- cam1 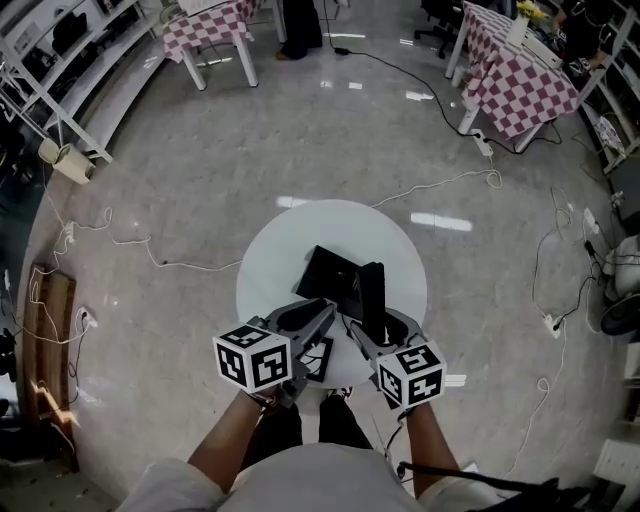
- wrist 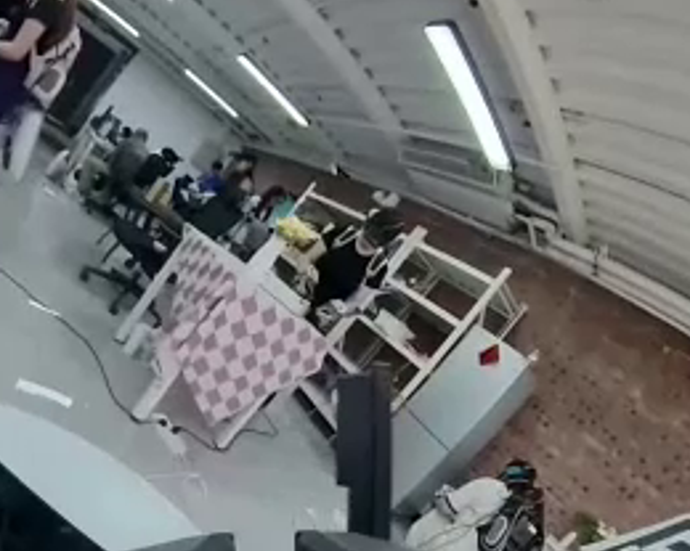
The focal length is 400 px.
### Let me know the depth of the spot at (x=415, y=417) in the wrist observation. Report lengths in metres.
2.90 metres

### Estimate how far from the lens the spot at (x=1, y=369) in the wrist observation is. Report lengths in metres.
1.09 metres

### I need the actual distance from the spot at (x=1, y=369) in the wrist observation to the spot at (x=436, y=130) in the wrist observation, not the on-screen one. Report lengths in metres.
3.99 metres

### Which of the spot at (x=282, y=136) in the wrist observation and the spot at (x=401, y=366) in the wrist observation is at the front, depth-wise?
the spot at (x=401, y=366) in the wrist observation

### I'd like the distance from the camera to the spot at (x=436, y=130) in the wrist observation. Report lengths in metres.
3.98 metres

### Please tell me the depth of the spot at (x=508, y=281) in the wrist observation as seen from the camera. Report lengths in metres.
3.74 metres

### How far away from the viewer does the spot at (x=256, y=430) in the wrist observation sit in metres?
2.34 metres

